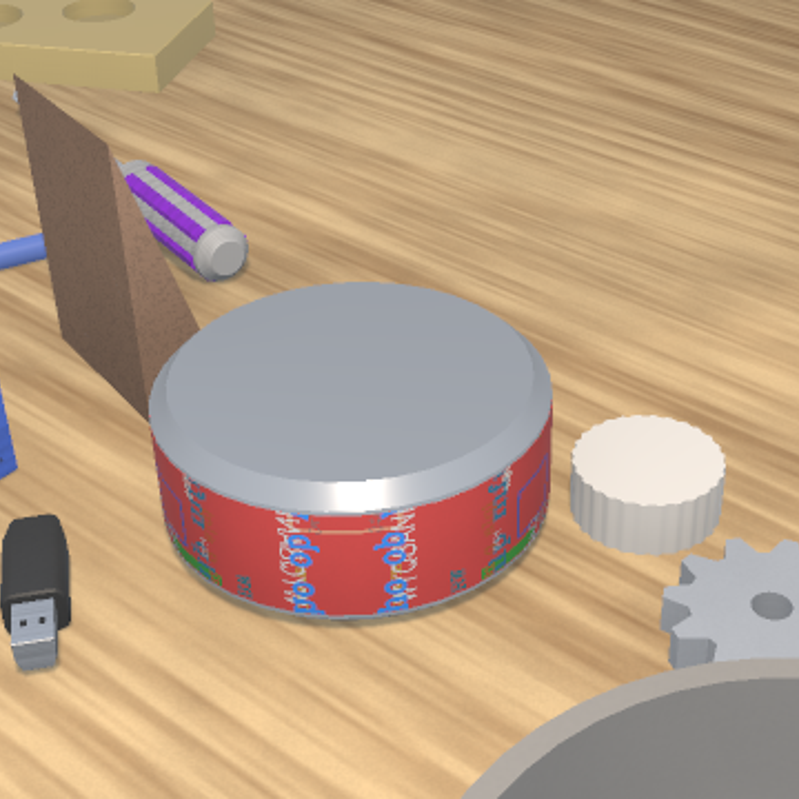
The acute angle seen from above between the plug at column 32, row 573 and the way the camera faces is 10 degrees.
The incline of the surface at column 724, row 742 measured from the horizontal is 90 degrees.
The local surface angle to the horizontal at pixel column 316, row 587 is 90 degrees.
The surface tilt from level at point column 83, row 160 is 90 degrees.
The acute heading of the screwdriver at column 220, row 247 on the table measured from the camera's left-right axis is 56 degrees.
